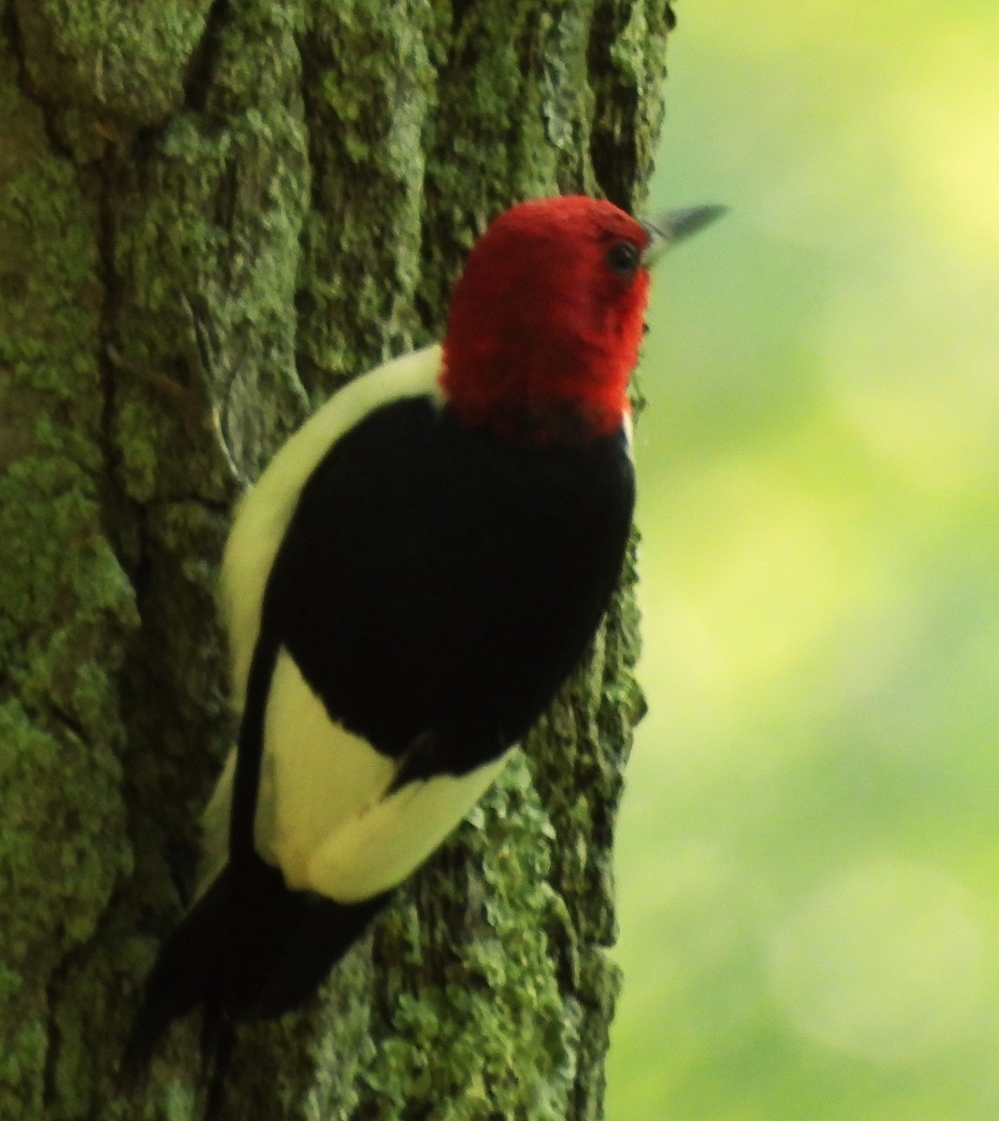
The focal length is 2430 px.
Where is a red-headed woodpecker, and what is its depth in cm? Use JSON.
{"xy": [411, 601], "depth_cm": 50.1}
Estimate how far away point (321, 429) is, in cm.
52.7
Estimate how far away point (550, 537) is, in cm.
51.1
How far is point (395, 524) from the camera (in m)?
0.508
